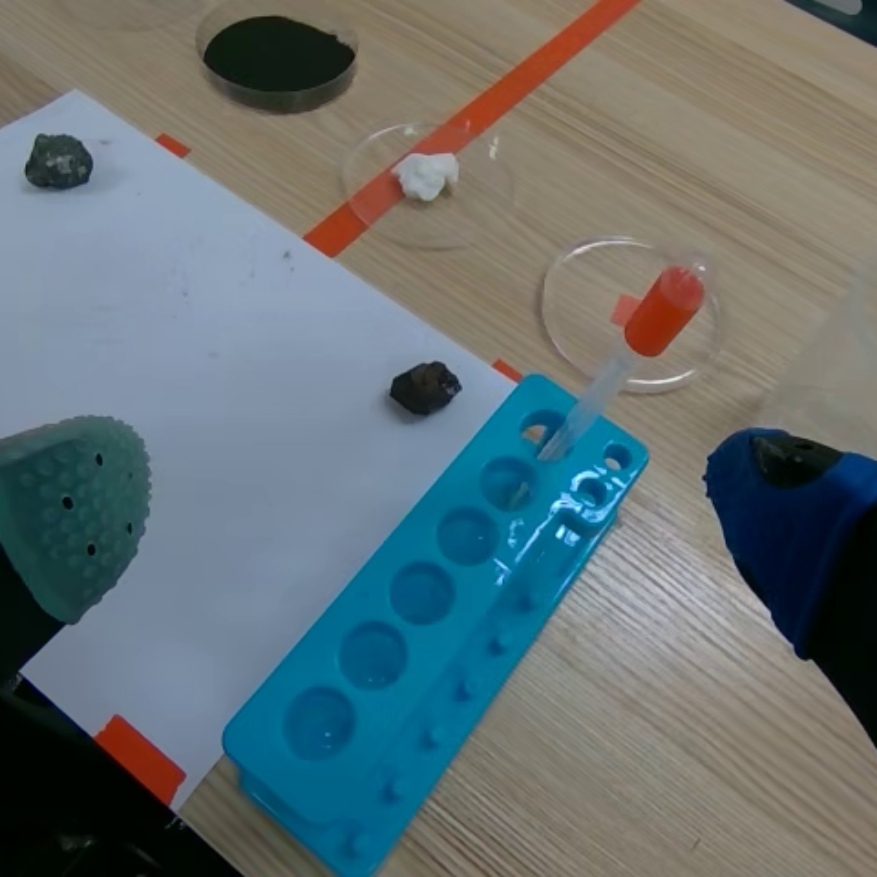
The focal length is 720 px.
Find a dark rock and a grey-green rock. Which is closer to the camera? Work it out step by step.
Dark rock: pixel (426, 384), depth ≈ 30.1 cm
Grey-green rock: pixel (59, 163), depth ≈ 33.3 cm
Comparison: 30.1 < 33.3
Answer: dark rock
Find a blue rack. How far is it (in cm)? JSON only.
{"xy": [452, 640], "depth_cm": 20.3}
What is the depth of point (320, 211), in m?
0.361
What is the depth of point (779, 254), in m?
0.387
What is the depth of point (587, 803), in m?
0.254
